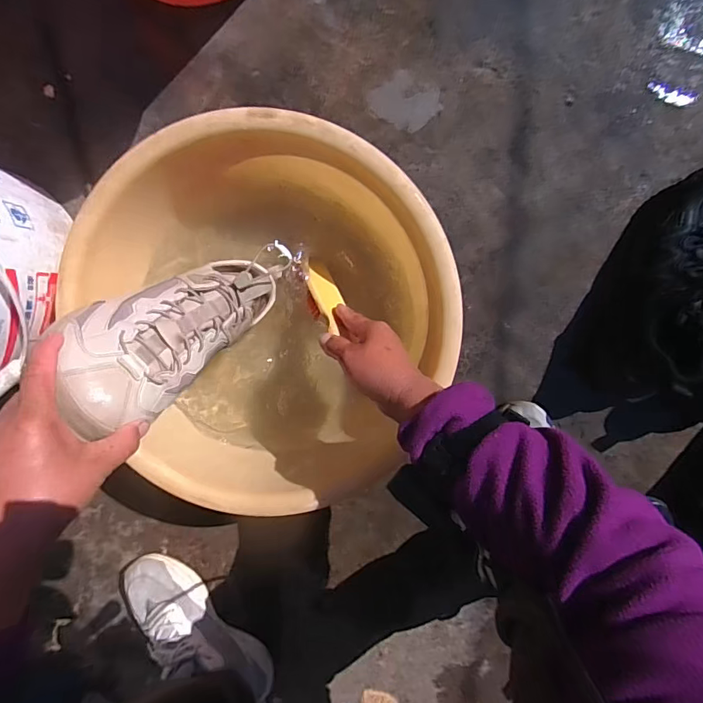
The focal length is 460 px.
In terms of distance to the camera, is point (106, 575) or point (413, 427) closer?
point (413, 427)

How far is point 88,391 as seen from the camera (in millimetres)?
338

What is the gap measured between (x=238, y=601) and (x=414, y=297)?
0.500 meters

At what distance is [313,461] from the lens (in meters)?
0.541

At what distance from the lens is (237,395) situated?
0.604 m

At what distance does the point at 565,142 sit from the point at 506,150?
0.244 ft

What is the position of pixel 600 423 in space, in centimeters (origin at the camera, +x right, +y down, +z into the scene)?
(32.7, 9.5, 60.3)

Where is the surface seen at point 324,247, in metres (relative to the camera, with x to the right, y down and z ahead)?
(-0.034, -0.128, 0.567)

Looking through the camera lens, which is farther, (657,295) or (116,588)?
(116,588)

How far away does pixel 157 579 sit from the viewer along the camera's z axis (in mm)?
614

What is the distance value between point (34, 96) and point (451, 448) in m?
0.660

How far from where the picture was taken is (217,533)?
2.134 ft

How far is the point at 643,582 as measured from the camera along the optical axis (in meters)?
0.238

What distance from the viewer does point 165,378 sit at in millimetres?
389

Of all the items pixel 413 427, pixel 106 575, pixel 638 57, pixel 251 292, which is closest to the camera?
pixel 413 427

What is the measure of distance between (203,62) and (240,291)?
0.346 metres

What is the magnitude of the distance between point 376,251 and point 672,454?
1.575 feet

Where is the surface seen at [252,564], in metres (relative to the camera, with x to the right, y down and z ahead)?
(-0.142, 0.305, 0.659)

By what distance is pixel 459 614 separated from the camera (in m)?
0.656

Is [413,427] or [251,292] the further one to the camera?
[251,292]

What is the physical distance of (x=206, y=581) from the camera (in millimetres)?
653

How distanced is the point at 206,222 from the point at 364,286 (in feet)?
0.677

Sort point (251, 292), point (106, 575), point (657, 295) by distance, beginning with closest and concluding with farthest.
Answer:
point (251, 292)
point (657, 295)
point (106, 575)
